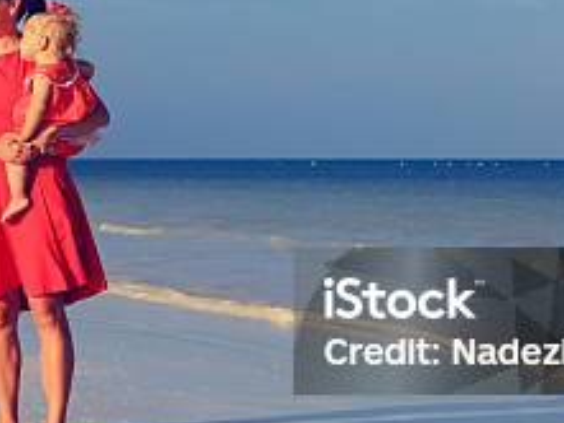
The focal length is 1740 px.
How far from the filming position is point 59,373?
646cm

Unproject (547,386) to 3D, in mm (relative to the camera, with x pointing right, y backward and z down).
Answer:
(1426, -9586, 940)

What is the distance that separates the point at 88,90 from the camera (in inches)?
250

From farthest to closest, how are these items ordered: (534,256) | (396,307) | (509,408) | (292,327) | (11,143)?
(534,256)
(396,307)
(292,327)
(509,408)
(11,143)

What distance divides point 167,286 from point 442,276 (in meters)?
4.92

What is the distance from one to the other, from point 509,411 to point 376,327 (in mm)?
4267

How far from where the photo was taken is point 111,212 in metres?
40.7

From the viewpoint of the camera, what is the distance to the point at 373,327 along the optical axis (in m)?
12.7

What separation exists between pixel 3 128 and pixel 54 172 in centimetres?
26

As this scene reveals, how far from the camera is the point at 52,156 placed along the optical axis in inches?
250

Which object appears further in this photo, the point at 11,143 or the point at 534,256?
the point at 534,256

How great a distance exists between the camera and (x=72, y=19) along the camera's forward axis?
625 centimetres

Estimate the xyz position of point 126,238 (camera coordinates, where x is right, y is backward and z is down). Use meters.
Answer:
(-2.49, -27.83, 0.43)

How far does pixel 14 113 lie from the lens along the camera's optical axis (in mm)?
6369

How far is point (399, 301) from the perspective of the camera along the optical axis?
52.7ft

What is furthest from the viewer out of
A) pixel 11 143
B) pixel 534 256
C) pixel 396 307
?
pixel 534 256

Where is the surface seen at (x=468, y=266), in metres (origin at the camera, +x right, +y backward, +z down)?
(2.48, -23.63, 0.73)

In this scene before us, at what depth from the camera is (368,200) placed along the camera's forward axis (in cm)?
5799

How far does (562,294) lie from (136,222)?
1752 centimetres

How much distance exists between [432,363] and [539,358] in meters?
0.78

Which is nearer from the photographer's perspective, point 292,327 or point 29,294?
point 29,294

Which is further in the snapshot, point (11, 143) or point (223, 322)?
point (223, 322)

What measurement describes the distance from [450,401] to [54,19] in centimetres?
354
